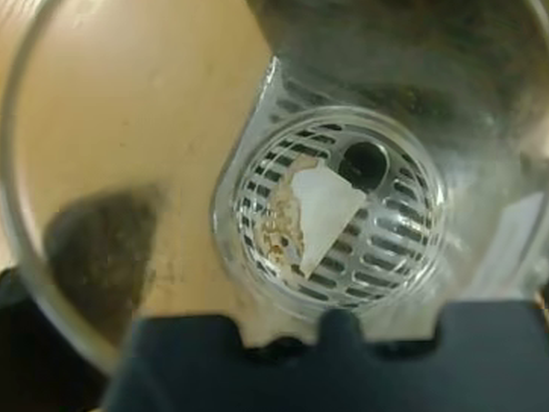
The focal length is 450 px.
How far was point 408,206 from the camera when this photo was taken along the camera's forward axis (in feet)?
0.434

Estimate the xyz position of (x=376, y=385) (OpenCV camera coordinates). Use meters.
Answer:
(0.011, 0.020, 0.049)

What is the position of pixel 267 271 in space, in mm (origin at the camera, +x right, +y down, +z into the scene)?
(-2, 20, 138)

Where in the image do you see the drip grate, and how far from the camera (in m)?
(334, 203), 0.138 m

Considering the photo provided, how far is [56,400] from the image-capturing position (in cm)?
8.5

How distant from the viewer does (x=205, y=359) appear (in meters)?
0.056

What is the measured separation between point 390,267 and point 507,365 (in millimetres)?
84

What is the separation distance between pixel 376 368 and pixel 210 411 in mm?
19

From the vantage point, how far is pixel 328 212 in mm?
138

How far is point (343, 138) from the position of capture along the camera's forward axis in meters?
0.139

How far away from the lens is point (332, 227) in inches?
5.39

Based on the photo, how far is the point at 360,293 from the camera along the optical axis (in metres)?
0.132

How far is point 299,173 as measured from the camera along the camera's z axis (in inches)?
5.52
